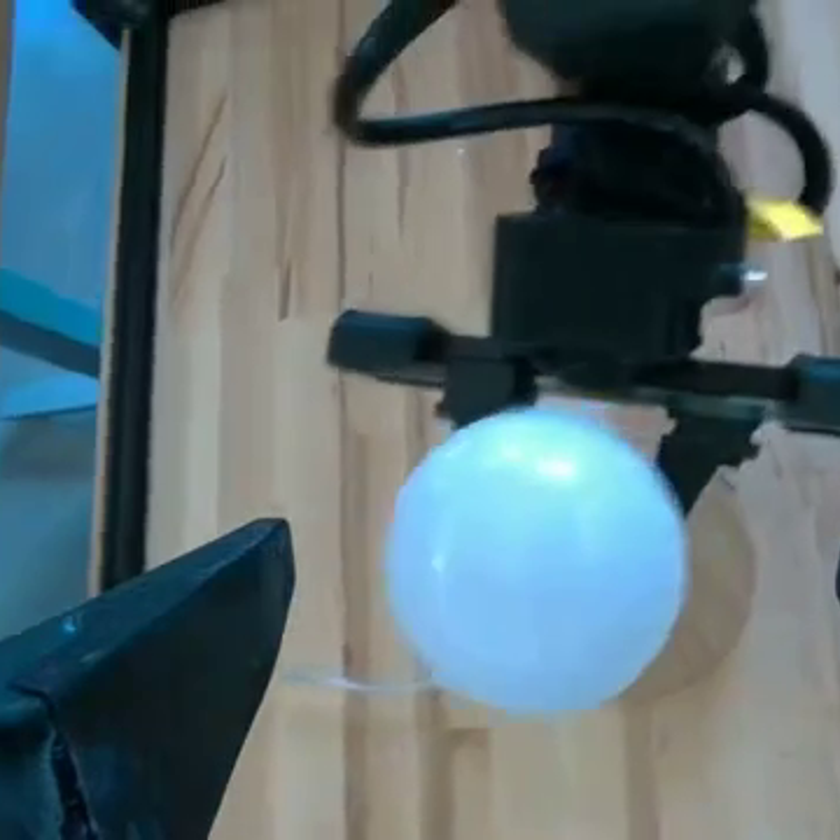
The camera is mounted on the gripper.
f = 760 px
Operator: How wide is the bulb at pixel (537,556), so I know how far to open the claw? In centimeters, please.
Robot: 6.1 cm
